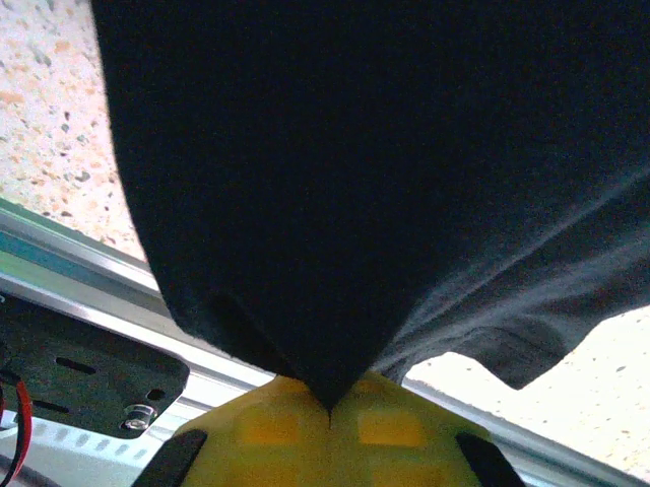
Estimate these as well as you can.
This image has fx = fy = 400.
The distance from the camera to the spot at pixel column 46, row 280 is 144 millimetres.
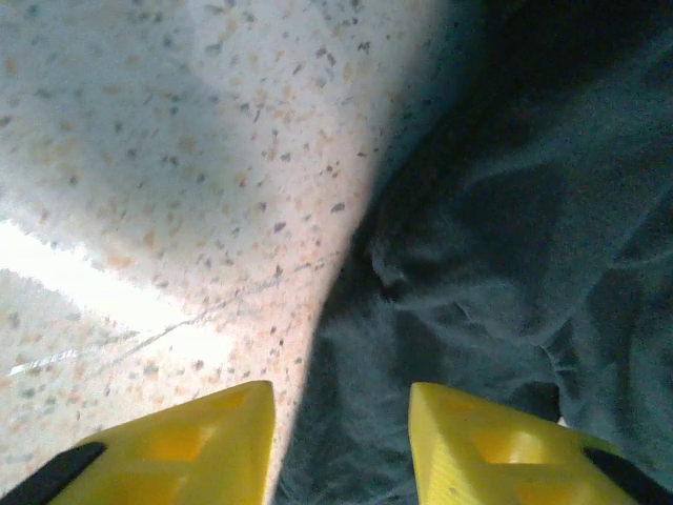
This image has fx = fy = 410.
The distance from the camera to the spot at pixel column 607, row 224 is 115 millimetres.
